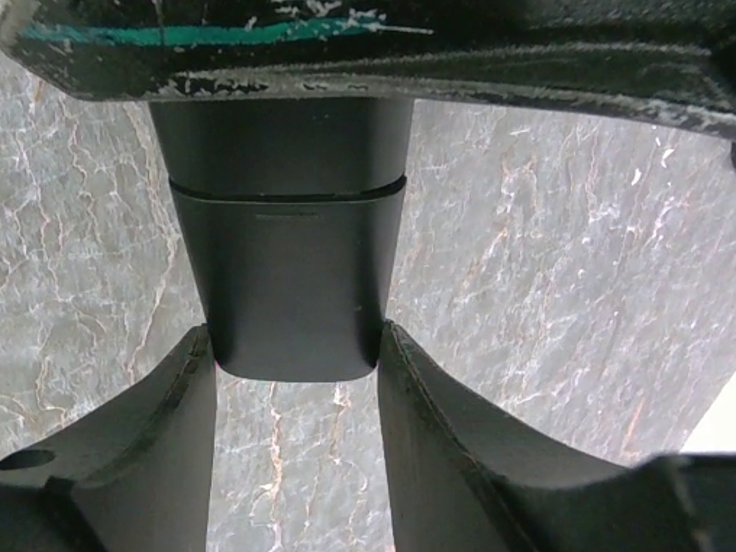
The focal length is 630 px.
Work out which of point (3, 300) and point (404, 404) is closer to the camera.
point (404, 404)
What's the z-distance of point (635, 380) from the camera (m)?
0.553
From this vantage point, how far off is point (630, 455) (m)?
0.654
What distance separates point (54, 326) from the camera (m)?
0.221
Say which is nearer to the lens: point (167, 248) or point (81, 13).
point (81, 13)
